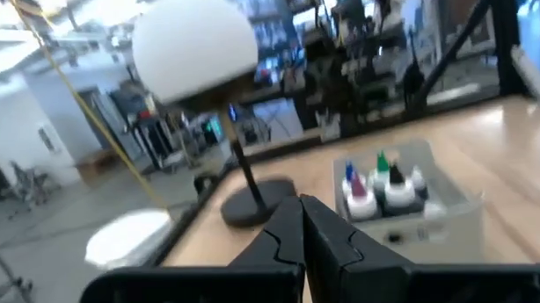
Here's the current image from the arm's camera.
Operator: The point at (x=150, y=142) or the point at (x=240, y=209): which one is farther away from the camera?
Robot: the point at (x=150, y=142)
Operator: What depth does the camera see the point at (x=39, y=211) at (feet)?
Robot: 15.7 ft
Operator: In terms of distance from the camera, does the point at (x=183, y=252) exceed the point at (x=35, y=119)?
Robot: no
Operator: Where along the depth axis is the point at (x=29, y=45), counting from the camera (feet)?
Robot: 15.0 ft
Operator: What's the range from the camera to the point at (x=174, y=167) (feet)?
Robot: 14.5 ft
